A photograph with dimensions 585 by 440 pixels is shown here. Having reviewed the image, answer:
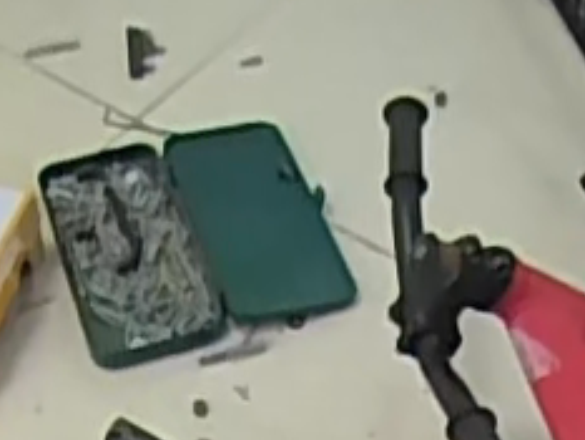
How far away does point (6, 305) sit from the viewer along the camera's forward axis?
3.964 ft

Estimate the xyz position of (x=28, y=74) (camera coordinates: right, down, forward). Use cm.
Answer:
(-27.7, -15.3, 150.4)

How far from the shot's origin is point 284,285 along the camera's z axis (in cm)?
126.2

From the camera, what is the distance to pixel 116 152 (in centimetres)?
137.9

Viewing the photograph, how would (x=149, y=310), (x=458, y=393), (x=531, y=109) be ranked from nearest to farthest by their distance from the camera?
(x=458, y=393), (x=149, y=310), (x=531, y=109)

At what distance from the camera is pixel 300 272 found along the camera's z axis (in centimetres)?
127.5

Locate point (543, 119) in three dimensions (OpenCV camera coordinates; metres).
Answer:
(0.237, -0.095, 1.412)

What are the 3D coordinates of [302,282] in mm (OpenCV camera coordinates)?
(8, 55, 1265)

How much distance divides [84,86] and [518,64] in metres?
0.436

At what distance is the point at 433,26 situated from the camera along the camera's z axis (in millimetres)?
1525

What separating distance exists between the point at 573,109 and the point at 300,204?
0.279 metres

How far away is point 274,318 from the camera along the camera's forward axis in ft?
4.070

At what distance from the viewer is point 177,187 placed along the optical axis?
133.8 centimetres

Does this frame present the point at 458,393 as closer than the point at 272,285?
Yes

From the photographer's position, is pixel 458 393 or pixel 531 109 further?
pixel 531 109

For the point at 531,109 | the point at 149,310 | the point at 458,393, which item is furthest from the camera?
the point at 531,109

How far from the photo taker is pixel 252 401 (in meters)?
1.195

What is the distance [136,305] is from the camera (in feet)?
4.116

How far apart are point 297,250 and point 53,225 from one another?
227 millimetres

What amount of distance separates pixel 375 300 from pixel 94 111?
390 millimetres

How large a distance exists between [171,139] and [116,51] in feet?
0.413

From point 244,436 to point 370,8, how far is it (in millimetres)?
571

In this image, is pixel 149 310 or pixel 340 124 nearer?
pixel 149 310
